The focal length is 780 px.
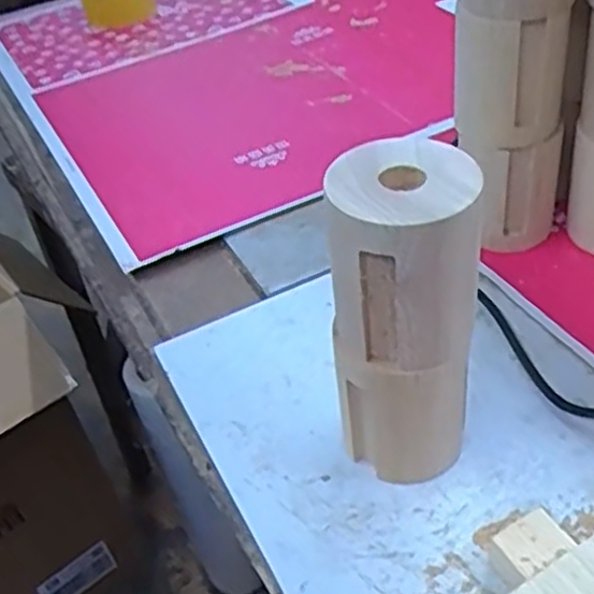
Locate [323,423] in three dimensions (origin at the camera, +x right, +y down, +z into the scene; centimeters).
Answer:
(1.8, 8.5, 52.5)

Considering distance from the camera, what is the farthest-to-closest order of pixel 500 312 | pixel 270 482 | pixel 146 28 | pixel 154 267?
pixel 146 28 > pixel 154 267 > pixel 500 312 > pixel 270 482

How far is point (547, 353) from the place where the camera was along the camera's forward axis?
545mm

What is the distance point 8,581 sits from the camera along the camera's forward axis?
3.455 ft

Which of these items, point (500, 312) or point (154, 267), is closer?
point (500, 312)

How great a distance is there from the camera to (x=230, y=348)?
1.945 ft

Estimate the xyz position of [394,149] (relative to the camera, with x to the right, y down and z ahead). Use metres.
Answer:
(0.052, -0.078, 0.409)

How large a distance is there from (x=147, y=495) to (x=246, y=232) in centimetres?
75.4

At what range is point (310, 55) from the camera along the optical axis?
3.237 ft

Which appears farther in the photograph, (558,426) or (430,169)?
(558,426)

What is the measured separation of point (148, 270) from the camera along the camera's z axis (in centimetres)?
69.3

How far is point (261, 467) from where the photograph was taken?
506 mm

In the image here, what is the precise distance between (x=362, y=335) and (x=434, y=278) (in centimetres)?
6.2

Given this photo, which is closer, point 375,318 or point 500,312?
point 375,318

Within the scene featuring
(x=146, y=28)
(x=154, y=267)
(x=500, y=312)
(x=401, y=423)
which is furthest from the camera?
(x=146, y=28)

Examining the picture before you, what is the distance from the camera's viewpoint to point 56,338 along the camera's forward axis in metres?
1.28

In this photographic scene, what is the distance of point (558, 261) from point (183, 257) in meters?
0.33

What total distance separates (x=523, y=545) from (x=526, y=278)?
252mm

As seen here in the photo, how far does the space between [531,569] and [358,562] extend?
9.9 centimetres

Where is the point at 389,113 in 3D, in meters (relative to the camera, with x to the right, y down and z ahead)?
(0.104, -0.206, 0.862)

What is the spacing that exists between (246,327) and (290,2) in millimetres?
686

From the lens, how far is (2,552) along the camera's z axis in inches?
40.05

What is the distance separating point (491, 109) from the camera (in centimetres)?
56.1
